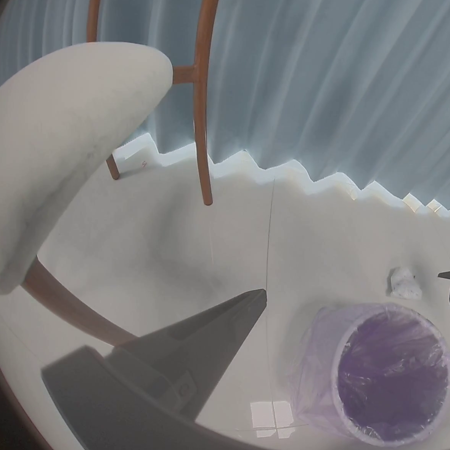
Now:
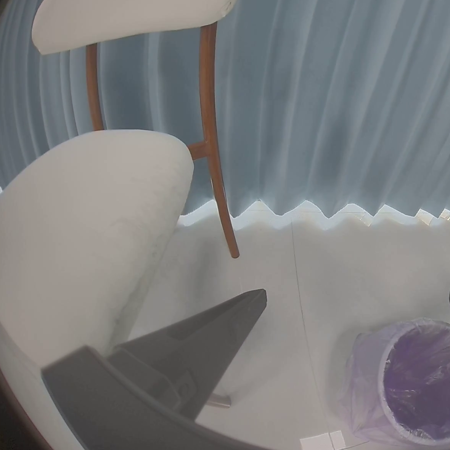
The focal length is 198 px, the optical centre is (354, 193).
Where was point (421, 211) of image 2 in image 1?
[410, 195]
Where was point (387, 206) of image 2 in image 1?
[377, 183]
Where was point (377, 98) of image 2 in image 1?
[391, 65]
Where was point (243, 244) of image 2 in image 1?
[219, 192]
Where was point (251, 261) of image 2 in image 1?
[224, 212]
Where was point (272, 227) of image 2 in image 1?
[253, 181]
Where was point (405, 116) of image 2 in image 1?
[416, 92]
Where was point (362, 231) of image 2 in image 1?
[346, 203]
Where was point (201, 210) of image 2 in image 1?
[182, 151]
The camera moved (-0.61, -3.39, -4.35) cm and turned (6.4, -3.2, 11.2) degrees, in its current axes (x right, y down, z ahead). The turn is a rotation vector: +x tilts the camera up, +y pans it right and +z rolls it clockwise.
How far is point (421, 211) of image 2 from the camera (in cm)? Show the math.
Match in image 1: (410, 195)
Lens distortion: small
With the camera's turn undone = (410, 195) rotated by (-6.4, 3.2, -11.2) degrees = (424, 205)
Disparity in y = 205 - 211 = -6 px, too small to triangulate
Depth ≈ 109.2 cm
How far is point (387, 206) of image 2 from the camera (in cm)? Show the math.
Match in image 1: (377, 183)
Lens distortion: small
With the camera's turn undone = (377, 183) rotated by (-6.4, 3.2, -11.2) degrees = (388, 200)
Disparity in y = 200 - 206 = -6 px, too small to triangulate
Depth ≈ 102.3 cm
